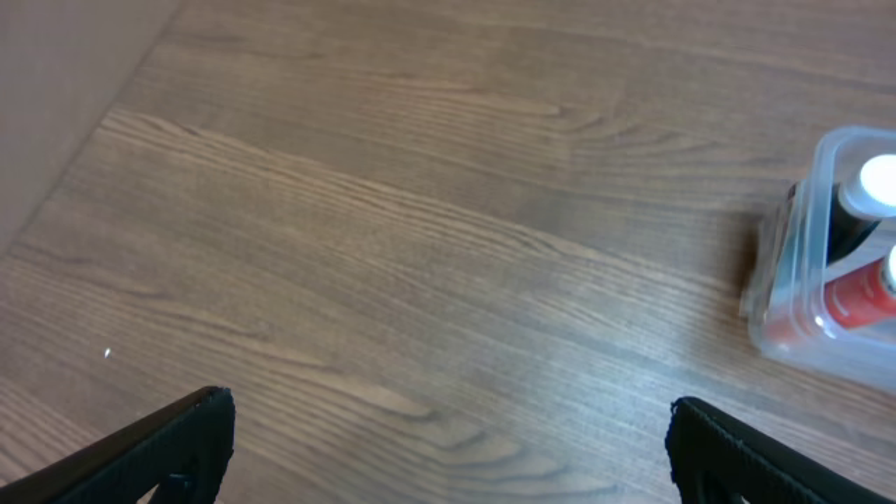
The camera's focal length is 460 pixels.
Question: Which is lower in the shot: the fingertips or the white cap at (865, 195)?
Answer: The fingertips

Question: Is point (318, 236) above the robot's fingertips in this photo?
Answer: Yes

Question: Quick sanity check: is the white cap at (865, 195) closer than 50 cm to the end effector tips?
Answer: Yes

